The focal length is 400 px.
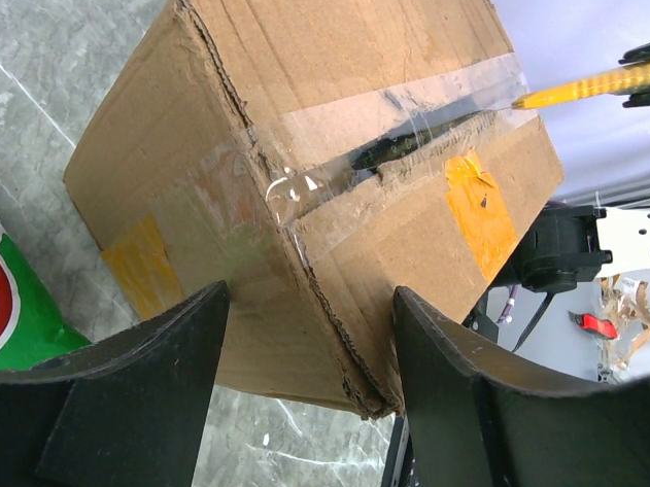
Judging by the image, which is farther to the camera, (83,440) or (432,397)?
(432,397)

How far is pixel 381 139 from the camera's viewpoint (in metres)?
0.159

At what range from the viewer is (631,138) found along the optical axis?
630mm

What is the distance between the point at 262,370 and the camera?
16.1 cm

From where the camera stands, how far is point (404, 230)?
0.521ft

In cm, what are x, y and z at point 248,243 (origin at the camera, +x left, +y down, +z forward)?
(2.4, 0.0, 12.9)

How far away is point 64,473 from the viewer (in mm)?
62

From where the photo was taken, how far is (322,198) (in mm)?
132

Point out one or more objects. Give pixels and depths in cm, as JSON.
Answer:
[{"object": "box", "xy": [202, 181], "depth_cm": 13.2}]

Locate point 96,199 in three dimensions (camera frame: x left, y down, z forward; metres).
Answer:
(0.118, -0.023, 0.207)

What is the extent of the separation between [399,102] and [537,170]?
14.0 cm

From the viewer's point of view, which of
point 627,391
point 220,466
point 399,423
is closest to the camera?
point 627,391

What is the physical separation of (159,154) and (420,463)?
0.424ft

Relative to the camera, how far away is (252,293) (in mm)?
139

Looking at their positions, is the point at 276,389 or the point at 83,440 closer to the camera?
the point at 83,440

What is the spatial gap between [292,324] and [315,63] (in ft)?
0.302

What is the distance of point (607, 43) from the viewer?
1.725 feet

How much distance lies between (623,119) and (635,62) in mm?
545
